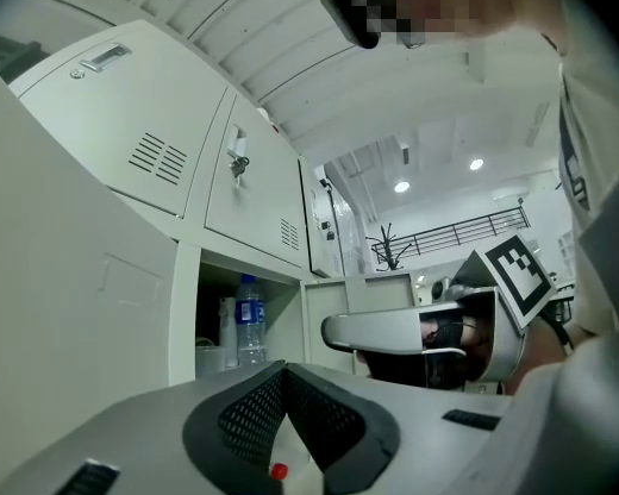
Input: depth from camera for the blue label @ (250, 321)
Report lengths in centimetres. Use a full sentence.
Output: The camera depth at the blue label @ (250, 321) is 32.7 centimetres.
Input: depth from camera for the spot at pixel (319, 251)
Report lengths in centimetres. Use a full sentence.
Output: The camera depth at the spot at pixel (319, 251) is 50.1 centimetres.
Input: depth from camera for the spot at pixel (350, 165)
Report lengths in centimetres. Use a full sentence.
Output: The camera depth at the spot at pixel (350, 165) is 433.7 centimetres.
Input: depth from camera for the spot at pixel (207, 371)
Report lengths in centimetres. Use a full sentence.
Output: The camera depth at the spot at pixel (207, 371) is 22.1 centimetres.
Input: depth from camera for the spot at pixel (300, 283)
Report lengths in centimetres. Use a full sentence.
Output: The camera depth at the spot at pixel (300, 283) is 39.3 centimetres.
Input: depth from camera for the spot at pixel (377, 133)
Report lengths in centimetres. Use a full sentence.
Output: The camera depth at the spot at pixel (377, 133) is 135.4 centimetres.
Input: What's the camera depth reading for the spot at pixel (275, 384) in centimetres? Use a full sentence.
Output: Seen from the camera, the spot at pixel (275, 384) lies at a depth of 8.0 centimetres.
